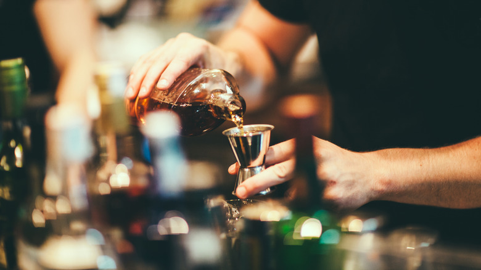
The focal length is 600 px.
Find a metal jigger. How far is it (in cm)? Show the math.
Location: (250, 150)
Edge pixels: (250, 124), (256, 194)
Span in the image = √((256 - 250)² + (194 - 124)²) = 70 px
Actual span ≈ 8.3 cm
Depth = focal length · actual span / span in the image = 600 · 8.3 / 70 = 71.1 cm
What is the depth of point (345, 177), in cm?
81.8
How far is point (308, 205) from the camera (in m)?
0.644
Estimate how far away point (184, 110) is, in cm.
83.2
